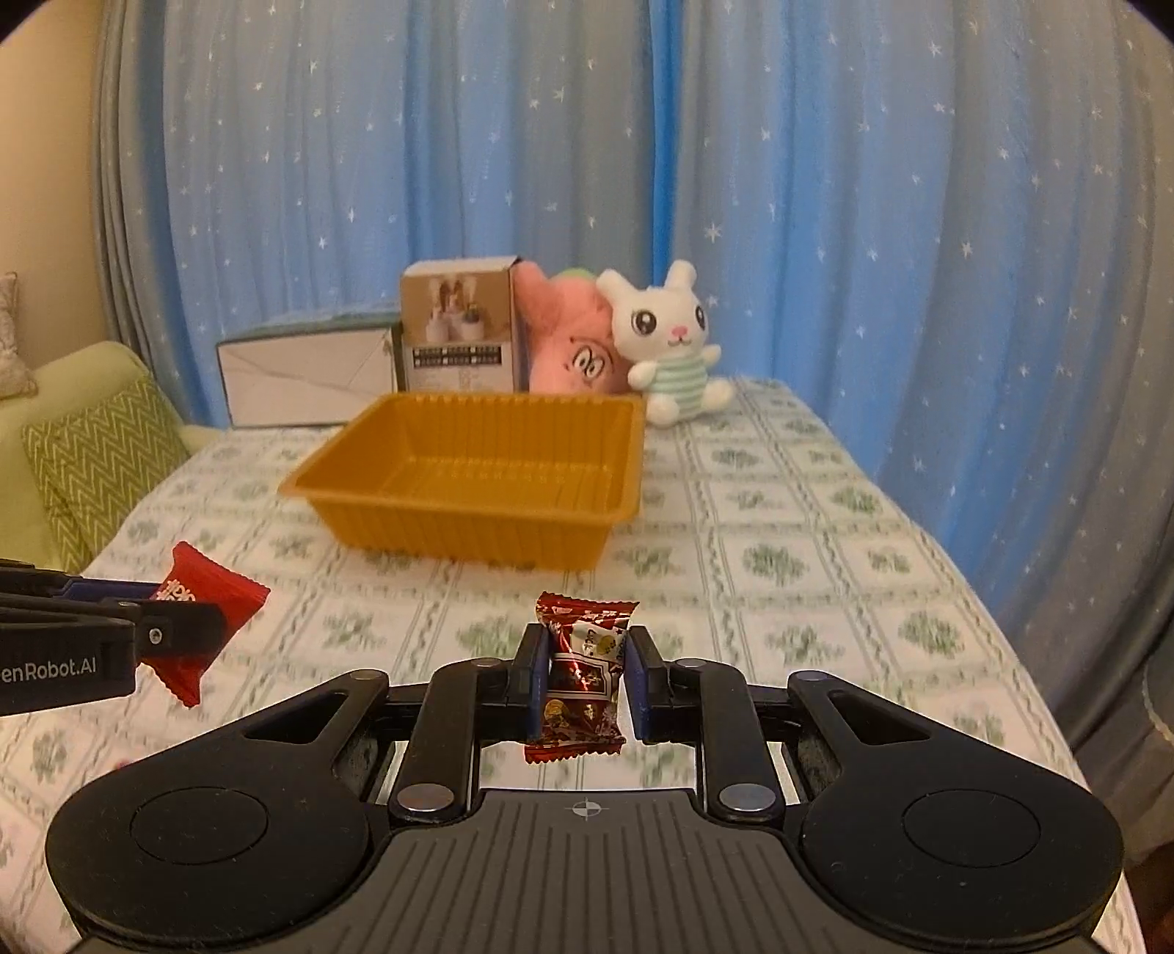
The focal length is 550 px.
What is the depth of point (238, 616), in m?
0.180
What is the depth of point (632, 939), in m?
0.037
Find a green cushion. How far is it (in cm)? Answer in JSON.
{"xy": [124, 435], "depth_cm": 94.3}
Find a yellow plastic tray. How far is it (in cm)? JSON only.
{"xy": [486, 478], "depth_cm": 52.7}
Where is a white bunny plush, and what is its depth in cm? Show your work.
Position in the image: (658, 326)
Edges: (648, 287), (690, 418)
Apparent size = sqrt((690 - 648)^2 + (418 - 287)^2) = 138 px
Actual size: about 16.1 cm
Depth = focal length * actual size / apparent size = 550 * 16.1 / 138 = 64.2 cm
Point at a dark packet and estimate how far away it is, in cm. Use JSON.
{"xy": [580, 707], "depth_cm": 13.3}
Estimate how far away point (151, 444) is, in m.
1.008
